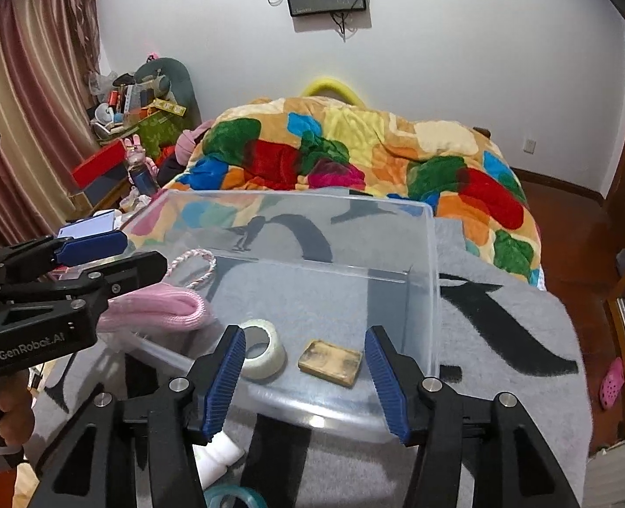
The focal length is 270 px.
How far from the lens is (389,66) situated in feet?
3.889

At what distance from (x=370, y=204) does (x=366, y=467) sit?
0.603 ft

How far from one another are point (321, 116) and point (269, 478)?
2.528 feet

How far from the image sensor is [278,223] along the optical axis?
237 millimetres

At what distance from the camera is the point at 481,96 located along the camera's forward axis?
114.0cm

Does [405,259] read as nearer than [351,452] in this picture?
No

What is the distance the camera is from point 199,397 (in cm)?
6.8

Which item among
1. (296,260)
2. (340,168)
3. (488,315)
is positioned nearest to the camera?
(488,315)

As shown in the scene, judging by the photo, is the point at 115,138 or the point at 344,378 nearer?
the point at 344,378

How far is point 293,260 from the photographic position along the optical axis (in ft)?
0.854

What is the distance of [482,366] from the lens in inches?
6.33

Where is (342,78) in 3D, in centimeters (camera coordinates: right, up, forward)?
(18.0, 99.8, 130.1)

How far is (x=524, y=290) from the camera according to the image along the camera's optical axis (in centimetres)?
20.7

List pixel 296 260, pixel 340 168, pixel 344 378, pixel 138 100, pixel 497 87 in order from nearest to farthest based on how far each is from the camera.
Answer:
pixel 344 378 < pixel 296 260 < pixel 340 168 < pixel 497 87 < pixel 138 100

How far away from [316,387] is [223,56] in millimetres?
1793

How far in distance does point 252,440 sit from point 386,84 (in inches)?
64.10

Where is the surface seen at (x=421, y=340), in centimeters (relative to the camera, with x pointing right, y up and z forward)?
(5.5, -4.2, 12.2)

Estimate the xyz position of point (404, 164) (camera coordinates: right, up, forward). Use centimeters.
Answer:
(23.4, 22.8, 63.4)

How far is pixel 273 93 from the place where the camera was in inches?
56.56

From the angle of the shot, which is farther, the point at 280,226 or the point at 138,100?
the point at 138,100

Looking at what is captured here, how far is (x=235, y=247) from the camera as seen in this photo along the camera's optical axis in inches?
10.81

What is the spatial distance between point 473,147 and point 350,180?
0.346 m

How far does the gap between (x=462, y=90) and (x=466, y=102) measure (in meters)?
0.079
